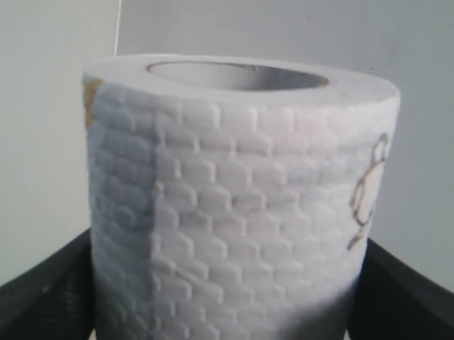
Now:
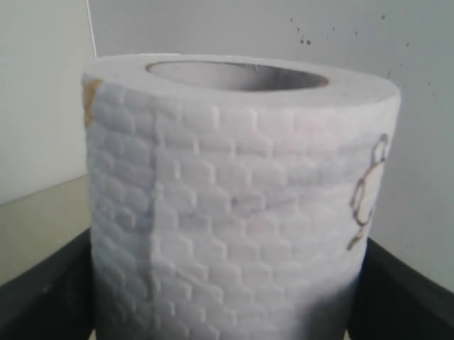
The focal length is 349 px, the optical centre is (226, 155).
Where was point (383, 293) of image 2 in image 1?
on the gripper
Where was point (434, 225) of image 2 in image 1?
out of view
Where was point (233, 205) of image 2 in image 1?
moved
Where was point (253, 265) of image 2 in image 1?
moved
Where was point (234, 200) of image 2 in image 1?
moved
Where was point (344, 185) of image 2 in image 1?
moved
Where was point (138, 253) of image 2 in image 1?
moved
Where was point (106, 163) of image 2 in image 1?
moved
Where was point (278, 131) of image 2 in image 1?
moved
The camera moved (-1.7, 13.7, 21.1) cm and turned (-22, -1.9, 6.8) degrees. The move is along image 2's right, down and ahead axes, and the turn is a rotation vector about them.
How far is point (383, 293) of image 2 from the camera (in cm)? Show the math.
Same point in image 1: it moves with the camera, so can't triangulate
Depth by eye ≈ 8.1 cm
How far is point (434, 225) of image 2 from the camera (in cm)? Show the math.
Same point in image 1: out of view, so can't triangulate
Depth by eye ≈ 42.6 cm
